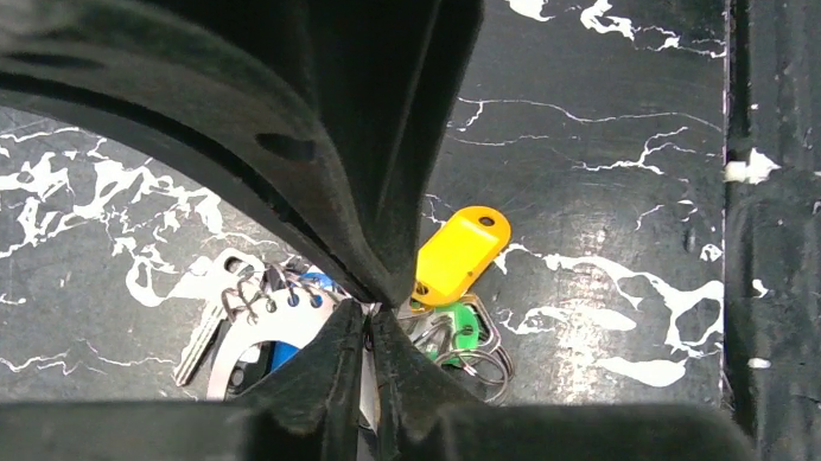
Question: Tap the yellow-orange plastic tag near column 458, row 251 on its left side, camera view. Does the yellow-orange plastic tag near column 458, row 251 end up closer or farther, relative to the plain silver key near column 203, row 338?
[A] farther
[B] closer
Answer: A

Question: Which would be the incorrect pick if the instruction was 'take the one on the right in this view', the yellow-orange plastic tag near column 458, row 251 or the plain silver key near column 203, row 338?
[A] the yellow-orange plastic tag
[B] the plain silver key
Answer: B

